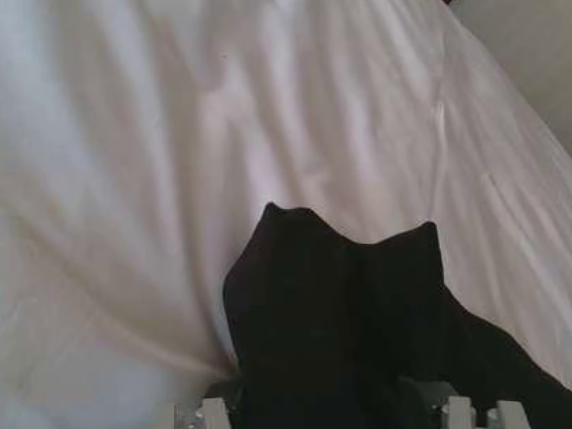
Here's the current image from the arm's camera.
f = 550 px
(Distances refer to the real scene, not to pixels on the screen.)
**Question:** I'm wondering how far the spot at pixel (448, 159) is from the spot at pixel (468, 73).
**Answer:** 48.8 centimeters

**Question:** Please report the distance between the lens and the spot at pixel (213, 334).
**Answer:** 20.3 centimeters

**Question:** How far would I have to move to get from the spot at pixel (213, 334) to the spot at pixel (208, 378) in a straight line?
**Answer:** 1.9 centimeters

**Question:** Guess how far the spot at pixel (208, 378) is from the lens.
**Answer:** 18.9 centimeters

